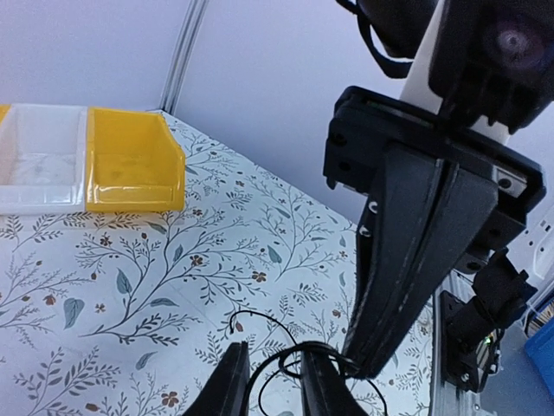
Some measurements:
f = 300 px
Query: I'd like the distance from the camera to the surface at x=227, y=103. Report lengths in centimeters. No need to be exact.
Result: 64 centimeters
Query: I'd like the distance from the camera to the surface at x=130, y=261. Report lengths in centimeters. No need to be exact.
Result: 28 centimeters
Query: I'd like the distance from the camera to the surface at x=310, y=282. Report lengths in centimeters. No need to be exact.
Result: 37 centimeters
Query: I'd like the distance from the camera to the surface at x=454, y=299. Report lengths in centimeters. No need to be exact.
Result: 44 centimeters
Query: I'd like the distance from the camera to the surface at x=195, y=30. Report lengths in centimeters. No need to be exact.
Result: 61 centimeters
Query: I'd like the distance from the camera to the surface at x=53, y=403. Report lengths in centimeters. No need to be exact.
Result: 14 centimeters
